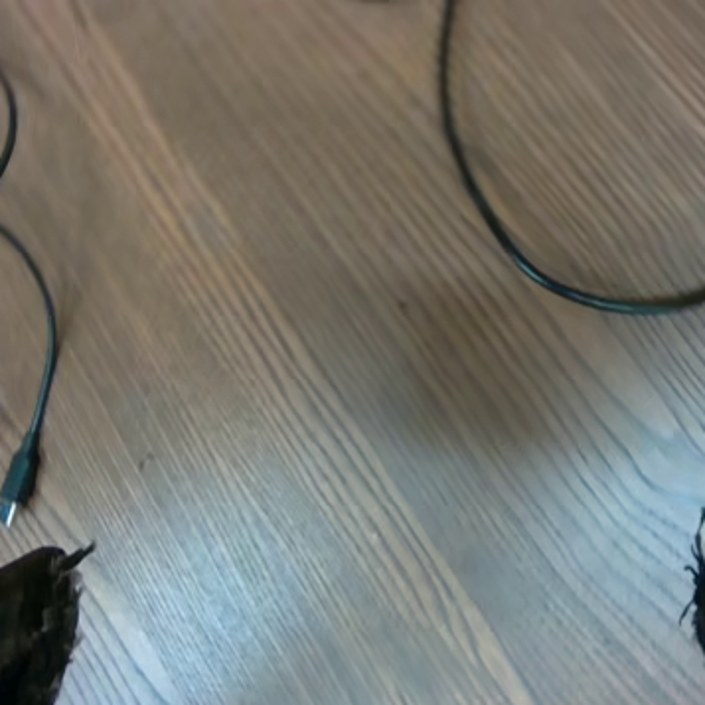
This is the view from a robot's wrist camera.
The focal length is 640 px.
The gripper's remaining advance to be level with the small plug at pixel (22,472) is 21.2 cm.
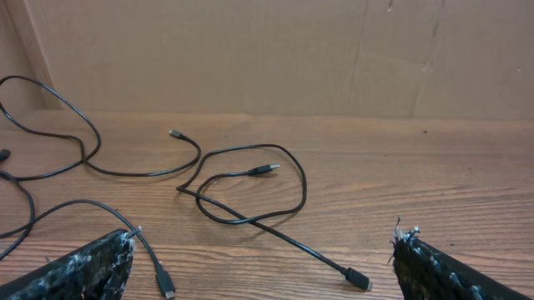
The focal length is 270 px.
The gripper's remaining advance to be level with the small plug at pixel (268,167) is 29.3 cm.
